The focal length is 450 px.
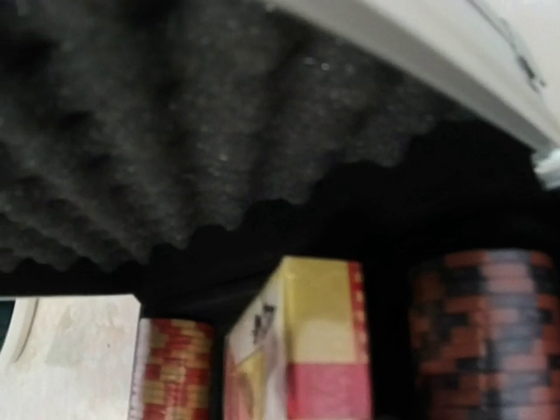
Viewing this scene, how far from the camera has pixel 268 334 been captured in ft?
0.35

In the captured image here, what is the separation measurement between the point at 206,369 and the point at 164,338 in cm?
2.3

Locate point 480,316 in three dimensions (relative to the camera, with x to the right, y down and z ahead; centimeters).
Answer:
(4.6, 2.4, 9.3)

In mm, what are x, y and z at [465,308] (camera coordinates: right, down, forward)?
(44, 22, 96)

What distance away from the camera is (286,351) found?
0.307 ft

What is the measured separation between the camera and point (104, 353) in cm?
31.7

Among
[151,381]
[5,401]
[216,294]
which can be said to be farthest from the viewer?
[5,401]

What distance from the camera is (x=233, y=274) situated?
0.20m

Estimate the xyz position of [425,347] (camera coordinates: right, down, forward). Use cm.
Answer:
(3.6, 3.3, 10.3)

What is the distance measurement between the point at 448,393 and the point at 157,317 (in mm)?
155

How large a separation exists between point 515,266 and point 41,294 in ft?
0.61

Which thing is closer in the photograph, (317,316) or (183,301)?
(317,316)

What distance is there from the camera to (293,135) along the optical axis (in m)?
0.11

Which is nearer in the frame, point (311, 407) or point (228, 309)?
point (311, 407)

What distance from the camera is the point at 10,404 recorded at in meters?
0.49

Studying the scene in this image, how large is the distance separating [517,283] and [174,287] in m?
0.16

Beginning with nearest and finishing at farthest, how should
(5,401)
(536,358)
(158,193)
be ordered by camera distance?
(536,358) < (158,193) < (5,401)

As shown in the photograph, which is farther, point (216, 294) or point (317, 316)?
point (216, 294)

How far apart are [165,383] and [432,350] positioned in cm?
12.0

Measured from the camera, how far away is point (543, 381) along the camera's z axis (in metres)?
0.08

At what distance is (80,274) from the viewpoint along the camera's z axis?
19.3 centimetres

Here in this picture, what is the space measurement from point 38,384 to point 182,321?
1.104 ft

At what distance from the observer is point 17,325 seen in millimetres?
473
